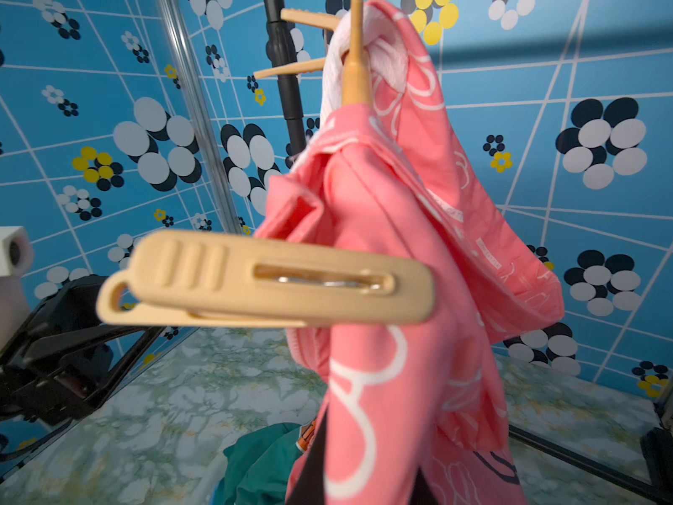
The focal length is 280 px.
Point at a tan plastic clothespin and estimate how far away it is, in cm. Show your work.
Position in the image: (202, 279)
Edge pixels: (265, 327), (266, 239)
Size in pixels = √((266 - 265)² + (327 - 239)²) = 88 px
True size ≈ 1.6 cm
Distance = focal length · true size / size in pixels = 280 · 1.6 / 88 = 5.1 cm
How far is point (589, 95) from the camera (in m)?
0.45
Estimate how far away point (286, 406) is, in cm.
62.3
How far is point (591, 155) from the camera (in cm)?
47.5
